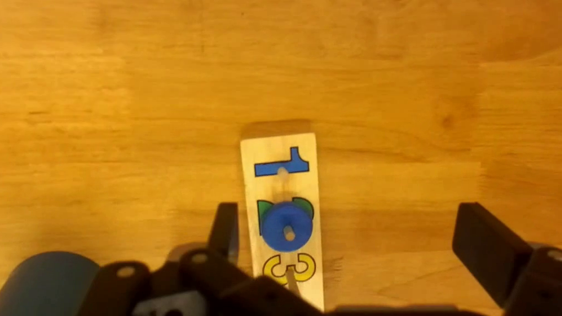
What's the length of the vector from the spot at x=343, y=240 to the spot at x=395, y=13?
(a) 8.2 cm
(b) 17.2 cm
b

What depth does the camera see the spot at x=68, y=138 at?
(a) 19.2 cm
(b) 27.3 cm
b

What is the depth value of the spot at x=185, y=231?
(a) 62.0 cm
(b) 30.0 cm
b

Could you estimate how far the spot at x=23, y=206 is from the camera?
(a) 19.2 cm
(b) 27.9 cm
b

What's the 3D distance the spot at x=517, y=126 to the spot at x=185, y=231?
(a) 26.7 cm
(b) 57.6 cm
a

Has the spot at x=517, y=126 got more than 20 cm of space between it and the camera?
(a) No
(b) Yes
b

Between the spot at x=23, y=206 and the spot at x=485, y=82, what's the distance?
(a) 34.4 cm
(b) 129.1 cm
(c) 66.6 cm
a

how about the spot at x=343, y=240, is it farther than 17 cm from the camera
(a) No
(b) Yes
b

